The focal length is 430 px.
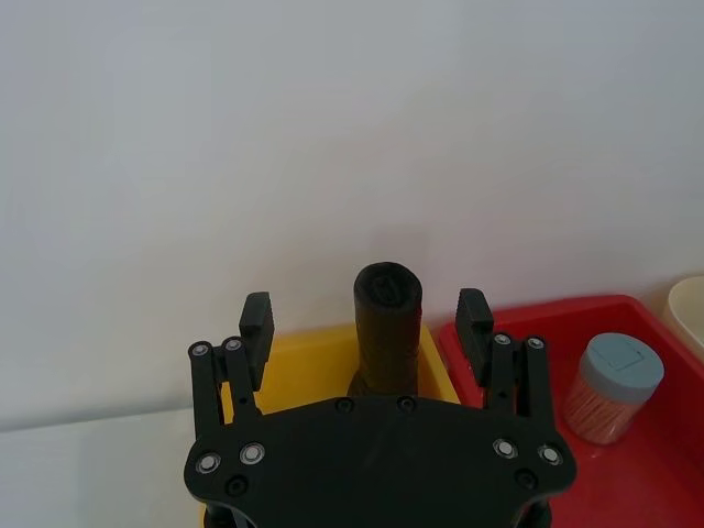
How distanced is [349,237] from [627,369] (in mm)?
225

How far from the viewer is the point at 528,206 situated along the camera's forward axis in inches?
13.18

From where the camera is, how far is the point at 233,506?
97 mm

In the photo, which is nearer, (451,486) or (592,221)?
(451,486)

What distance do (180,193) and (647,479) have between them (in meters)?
0.42

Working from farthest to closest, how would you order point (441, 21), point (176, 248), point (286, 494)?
1. point (176, 248)
2. point (441, 21)
3. point (286, 494)

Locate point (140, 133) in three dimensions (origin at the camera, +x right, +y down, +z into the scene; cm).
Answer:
(-13.7, -8.6, 27.9)

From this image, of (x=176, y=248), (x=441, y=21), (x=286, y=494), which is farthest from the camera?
(x=176, y=248)

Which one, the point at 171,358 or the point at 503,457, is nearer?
the point at 503,457

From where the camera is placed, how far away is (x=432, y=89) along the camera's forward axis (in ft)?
0.91

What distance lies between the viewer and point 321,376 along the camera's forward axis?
406mm

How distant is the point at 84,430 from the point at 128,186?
0.864 feet

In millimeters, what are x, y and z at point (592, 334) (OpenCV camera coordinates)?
(227, 65, 403)

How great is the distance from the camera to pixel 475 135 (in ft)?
0.97

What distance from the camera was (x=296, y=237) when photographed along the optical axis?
1.115 feet

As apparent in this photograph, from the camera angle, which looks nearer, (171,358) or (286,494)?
(286,494)

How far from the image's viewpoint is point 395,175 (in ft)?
1.03

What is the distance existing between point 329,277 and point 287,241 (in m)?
0.05

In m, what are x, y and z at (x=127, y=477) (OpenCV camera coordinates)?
(-0.196, 0.186, 0.374)

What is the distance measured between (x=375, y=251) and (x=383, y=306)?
0.10 metres

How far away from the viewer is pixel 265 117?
0.920 ft

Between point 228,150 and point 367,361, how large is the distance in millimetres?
170

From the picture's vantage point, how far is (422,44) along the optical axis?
26.0 cm
